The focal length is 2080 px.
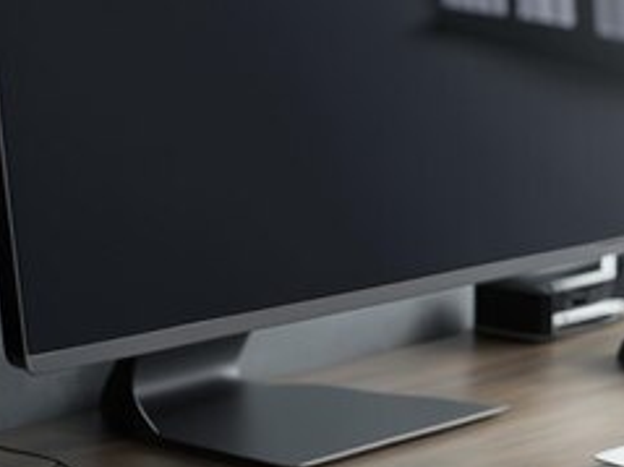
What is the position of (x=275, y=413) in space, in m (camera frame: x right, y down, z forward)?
(-0.03, 0.15, 1.74)

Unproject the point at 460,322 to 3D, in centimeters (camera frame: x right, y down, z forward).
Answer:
(15, 9, 218)

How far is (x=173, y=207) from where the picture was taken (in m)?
1.55

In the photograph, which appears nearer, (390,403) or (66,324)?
(66,324)

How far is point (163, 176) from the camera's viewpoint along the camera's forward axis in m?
1.55

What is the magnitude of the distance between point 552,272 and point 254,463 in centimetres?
58

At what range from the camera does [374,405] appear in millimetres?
1795

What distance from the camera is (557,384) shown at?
1.91 m

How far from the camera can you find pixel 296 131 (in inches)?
64.9

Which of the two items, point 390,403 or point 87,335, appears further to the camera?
point 390,403

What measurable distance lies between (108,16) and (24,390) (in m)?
0.41

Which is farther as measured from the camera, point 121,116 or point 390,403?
point 390,403

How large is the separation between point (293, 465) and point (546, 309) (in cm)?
53

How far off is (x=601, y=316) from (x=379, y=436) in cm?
51

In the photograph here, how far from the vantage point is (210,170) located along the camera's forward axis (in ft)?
5.19

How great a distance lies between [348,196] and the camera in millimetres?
1692

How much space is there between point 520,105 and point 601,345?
31 cm

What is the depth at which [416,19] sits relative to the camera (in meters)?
1.76

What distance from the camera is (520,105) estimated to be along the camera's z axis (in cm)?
186

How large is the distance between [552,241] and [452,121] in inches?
6.9

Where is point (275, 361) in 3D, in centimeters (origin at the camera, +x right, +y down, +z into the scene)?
(-4, 12, 199)
